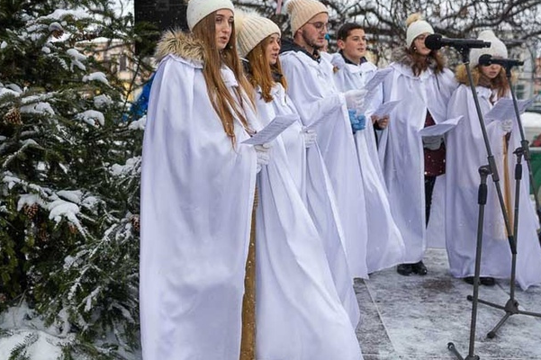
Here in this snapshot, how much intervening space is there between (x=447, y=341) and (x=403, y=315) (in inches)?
21.4

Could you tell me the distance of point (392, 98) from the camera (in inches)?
230

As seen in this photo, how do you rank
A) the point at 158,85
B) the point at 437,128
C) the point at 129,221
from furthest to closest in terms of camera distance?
the point at 437,128 → the point at 129,221 → the point at 158,85

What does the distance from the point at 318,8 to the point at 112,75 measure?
1.56 meters

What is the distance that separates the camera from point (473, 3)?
10.6 meters

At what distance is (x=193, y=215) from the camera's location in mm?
3226

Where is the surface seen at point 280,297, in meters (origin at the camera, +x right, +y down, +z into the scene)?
(0.05, 0.63, 3.43)

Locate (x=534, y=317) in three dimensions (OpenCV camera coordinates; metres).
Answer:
(1.94, 1.01, 4.74)

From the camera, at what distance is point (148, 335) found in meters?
3.16

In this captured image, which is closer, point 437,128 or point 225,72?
point 225,72

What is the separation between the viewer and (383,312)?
15.8 feet

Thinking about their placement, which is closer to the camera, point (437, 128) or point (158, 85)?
point (158, 85)

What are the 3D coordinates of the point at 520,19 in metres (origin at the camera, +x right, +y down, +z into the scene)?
(4.44, -2.85, 11.51)

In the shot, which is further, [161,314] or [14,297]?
[14,297]

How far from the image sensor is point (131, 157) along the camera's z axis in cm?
420

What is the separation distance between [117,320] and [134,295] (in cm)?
20

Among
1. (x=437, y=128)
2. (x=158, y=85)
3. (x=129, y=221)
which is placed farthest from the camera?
(x=437, y=128)

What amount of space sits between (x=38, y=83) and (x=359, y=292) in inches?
119

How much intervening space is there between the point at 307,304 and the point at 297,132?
976mm

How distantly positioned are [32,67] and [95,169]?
0.71 metres

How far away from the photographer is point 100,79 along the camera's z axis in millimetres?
3944

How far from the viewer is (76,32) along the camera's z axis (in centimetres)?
371

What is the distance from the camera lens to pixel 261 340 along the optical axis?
3.48 m
